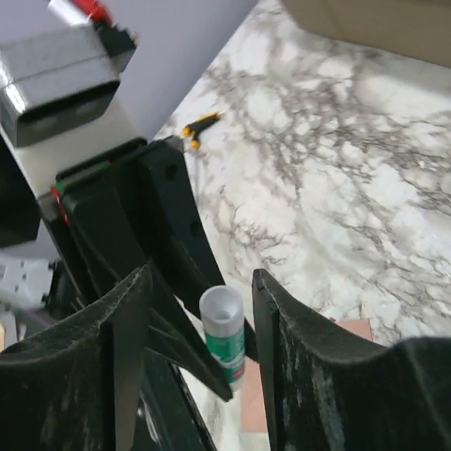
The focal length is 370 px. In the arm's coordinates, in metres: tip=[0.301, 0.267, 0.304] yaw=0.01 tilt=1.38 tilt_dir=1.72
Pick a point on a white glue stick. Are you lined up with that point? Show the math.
White glue stick: at (221, 303)
Spot straight below the gripper: (234, 288)
Gap right in the picture ~ -0.005 m
Gap up in the picture ~ -0.006 m
Picture right, in the arm's axes = (cos(yaw), sin(yaw)) = (cos(0.01), sin(0.01)) = (1.000, 0.010)
Picture up, in the arm's axes = (-sin(yaw), cos(yaw)) = (-0.010, 1.000)
Move = gap right * picture right + gap up * picture up = -0.005 * (1.000, 0.010) + (-0.006) * (-0.010, 1.000) = (-0.005, -0.006) m
Goal = tip + move = (0.301, 0.267) + (-0.005, -0.006) = (0.296, 0.261) m
Distance to move = sqrt((-0.005)**2 + (-0.006)**2) = 0.008 m
Lined up (within 0.02 m)? 0.008 < 0.02, so yes
